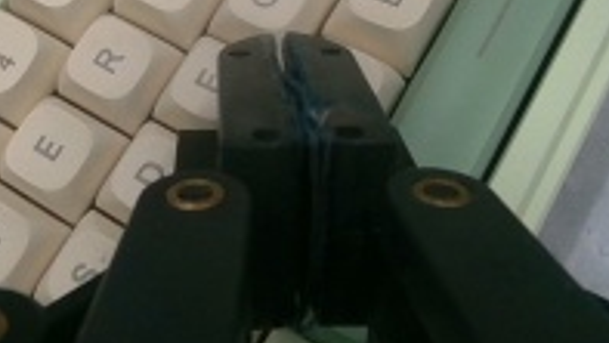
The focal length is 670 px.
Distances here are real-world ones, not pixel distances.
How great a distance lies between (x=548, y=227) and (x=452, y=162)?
34mm

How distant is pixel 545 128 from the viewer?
11.6 cm

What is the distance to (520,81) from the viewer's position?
114 mm

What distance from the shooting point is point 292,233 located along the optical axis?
8.6cm

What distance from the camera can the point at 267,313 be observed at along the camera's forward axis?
88mm

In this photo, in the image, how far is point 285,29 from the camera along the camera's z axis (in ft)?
0.38

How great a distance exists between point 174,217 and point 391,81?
0.176ft

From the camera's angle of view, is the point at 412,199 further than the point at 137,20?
No

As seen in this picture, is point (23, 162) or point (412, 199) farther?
point (23, 162)

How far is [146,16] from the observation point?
119mm

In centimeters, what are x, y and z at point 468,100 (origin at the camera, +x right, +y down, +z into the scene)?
(2.6, -1.2, 11.1)

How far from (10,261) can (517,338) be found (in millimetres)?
82

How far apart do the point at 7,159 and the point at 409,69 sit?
0.07 meters

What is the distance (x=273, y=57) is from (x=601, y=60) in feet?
0.19

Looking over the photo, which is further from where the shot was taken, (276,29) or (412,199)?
(276,29)

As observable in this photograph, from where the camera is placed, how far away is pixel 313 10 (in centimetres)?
11.8

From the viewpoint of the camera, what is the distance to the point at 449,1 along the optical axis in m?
0.12

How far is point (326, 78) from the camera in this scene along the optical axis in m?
0.09

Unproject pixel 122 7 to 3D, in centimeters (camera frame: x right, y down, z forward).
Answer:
(-3.4, -3.0, 12.1)

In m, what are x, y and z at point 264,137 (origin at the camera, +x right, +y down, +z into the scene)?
(-0.005, -0.004, 0.085)

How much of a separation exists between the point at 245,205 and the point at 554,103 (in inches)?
2.61
